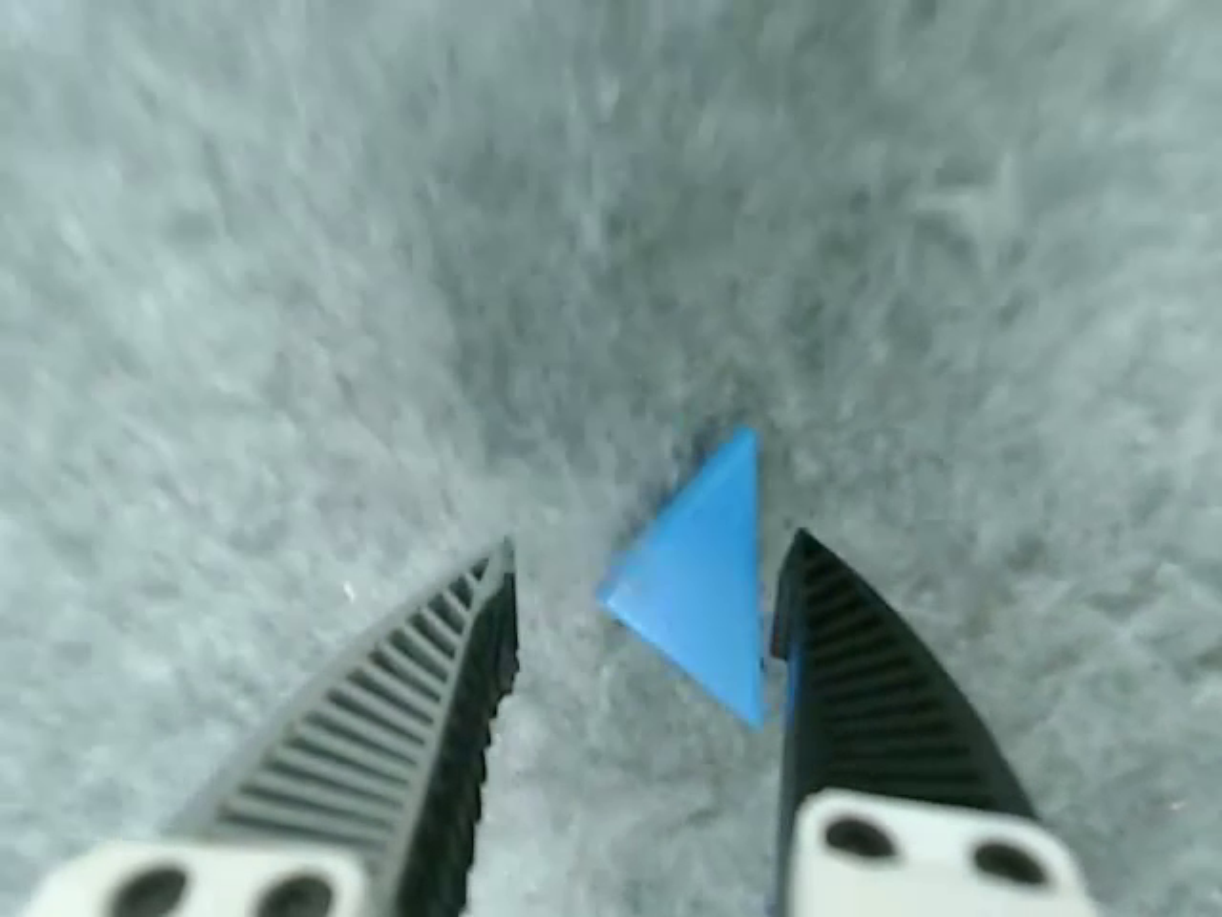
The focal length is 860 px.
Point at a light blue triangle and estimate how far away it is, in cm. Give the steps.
Location: (680, 587)
Edges: (603, 580), (756, 576)
Size in the image = √((756 − 603)² + (580 − 576)²) = 153 px
True size ≈ 2.4 cm
Depth = focal length × true size ÷ size in the image = 860 × 2.4 ÷ 153 = 13.5 cm
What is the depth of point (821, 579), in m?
0.11
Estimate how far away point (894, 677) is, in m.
0.10
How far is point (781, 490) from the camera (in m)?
0.14
